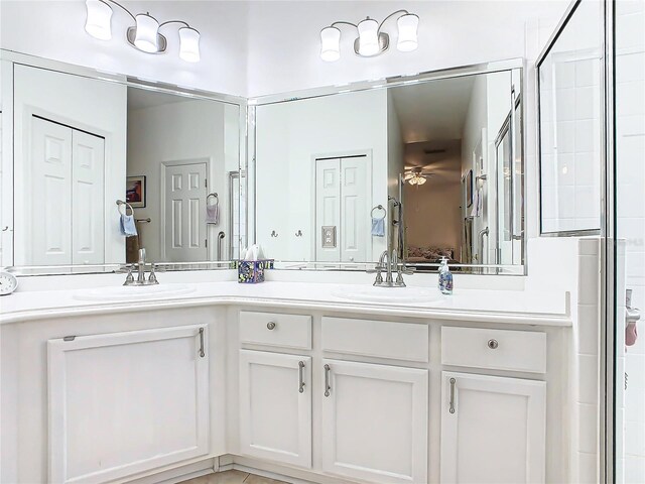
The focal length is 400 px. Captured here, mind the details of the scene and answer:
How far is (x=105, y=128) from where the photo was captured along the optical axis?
2.00m

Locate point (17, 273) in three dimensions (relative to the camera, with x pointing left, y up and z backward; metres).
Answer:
(1.34, -0.14, -1.77)

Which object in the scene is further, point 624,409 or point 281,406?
point 281,406

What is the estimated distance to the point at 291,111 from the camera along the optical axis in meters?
2.29

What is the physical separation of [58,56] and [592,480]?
2653mm

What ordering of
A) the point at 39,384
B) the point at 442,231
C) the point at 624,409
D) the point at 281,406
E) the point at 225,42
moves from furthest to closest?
the point at 225,42 → the point at 442,231 → the point at 281,406 → the point at 39,384 → the point at 624,409

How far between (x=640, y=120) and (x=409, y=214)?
99 cm

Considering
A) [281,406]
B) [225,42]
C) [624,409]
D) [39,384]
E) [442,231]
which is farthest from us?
[225,42]

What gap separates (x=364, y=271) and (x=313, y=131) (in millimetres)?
824

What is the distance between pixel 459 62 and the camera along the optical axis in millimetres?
1942

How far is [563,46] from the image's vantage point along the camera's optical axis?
151 centimetres

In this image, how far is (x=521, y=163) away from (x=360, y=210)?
2.56 ft

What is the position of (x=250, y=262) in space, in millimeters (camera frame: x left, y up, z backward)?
(389, -112, -2170)

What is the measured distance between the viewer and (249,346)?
168cm

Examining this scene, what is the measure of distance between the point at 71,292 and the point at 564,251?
1985 mm

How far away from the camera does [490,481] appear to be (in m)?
1.35

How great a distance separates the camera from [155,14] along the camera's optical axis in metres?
2.14

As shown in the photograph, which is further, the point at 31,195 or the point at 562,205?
the point at 31,195

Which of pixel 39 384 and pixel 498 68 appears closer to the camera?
pixel 39 384

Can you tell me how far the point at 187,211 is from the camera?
86.2 inches

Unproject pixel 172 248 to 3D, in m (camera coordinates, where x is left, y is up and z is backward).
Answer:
(0.80, -0.04, -2.16)

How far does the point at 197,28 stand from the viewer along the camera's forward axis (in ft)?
7.36

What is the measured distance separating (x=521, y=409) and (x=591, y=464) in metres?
0.22
